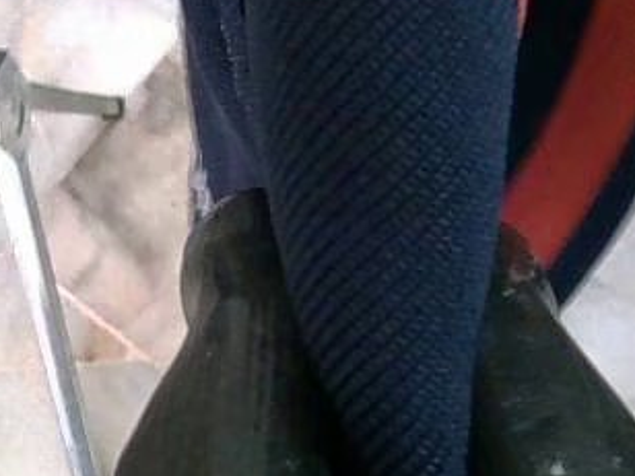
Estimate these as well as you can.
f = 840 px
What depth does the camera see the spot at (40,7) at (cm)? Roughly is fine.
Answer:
Roughly 105 cm.
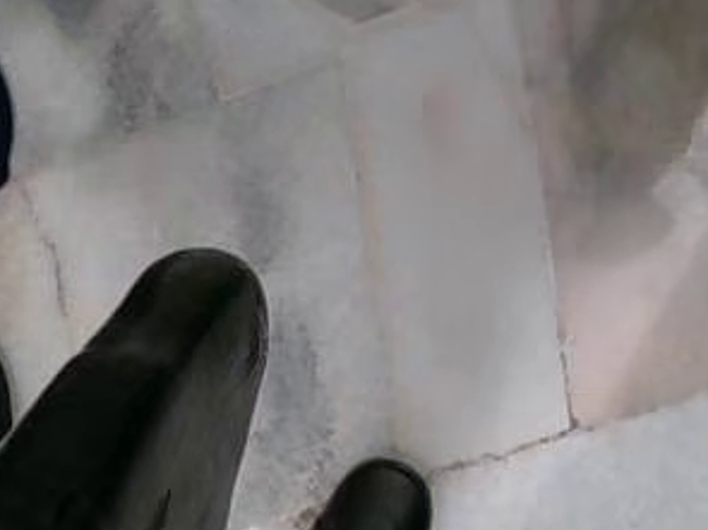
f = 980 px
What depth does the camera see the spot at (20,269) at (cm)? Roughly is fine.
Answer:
Roughly 69 cm.
